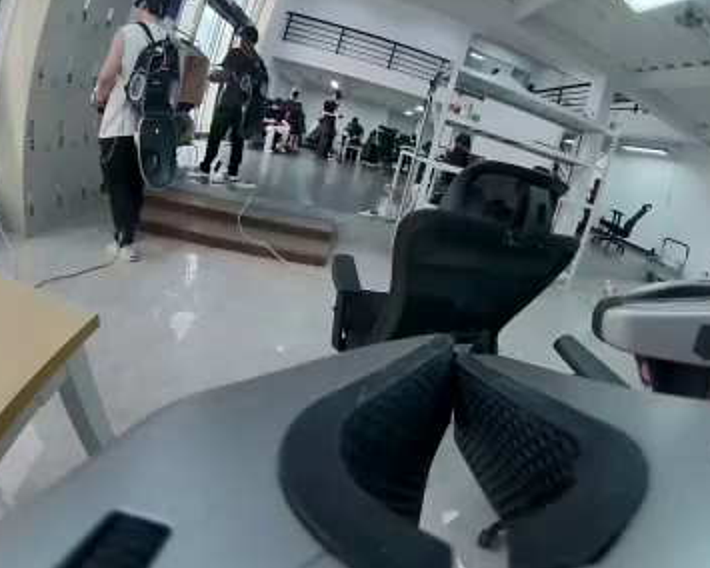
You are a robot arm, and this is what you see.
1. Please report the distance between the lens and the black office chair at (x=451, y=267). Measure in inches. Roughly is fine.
26 in
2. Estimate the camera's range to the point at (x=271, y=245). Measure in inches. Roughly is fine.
99 in
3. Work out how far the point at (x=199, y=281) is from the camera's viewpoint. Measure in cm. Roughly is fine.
201 cm
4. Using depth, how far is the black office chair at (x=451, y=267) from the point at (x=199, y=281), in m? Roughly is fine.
1.83 m
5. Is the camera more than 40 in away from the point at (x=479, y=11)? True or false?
true
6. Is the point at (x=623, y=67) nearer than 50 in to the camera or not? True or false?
false
